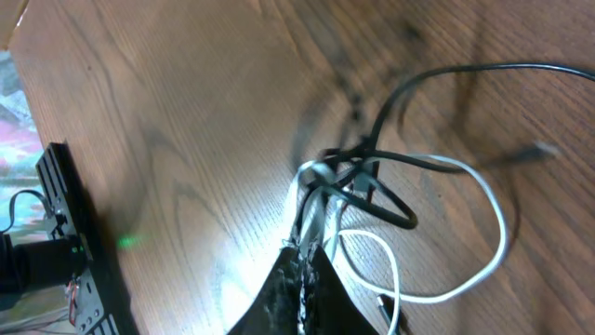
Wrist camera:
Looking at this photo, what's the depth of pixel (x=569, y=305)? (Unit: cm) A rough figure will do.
Around 19 centimeters.

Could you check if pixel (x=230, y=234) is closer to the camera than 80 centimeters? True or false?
true

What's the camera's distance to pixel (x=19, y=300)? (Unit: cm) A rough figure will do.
About 36 centimeters.

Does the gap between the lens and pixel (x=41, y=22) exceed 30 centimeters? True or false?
true

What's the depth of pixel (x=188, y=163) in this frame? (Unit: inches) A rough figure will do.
Roughly 14 inches from the viewpoint.

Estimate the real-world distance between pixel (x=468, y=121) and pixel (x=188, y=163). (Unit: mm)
My estimate is 298 millimeters.

